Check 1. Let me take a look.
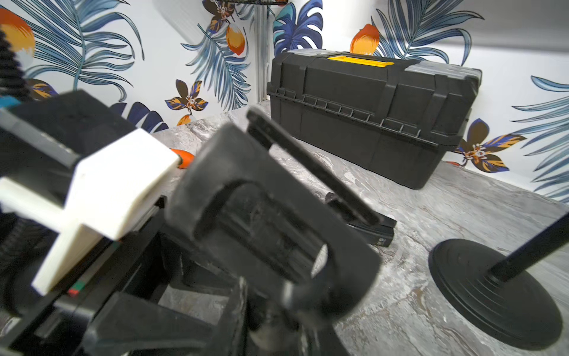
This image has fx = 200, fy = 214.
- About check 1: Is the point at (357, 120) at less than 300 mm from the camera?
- No
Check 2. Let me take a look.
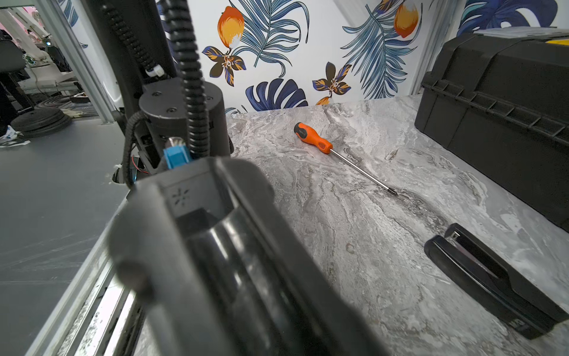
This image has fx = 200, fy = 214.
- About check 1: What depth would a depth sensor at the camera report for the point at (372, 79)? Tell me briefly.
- Somewhere near 359 mm.
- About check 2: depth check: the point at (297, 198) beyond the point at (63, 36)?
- No
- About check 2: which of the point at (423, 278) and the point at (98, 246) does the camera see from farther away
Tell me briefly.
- That would be the point at (98, 246).
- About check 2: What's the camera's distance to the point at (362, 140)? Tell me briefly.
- 471 mm.
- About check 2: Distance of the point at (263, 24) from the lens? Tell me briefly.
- It's roughly 565 mm from the lens.
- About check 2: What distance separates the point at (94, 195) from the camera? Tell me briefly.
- I'd estimate 367 mm.
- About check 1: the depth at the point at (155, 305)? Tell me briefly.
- Approximately 95 mm.
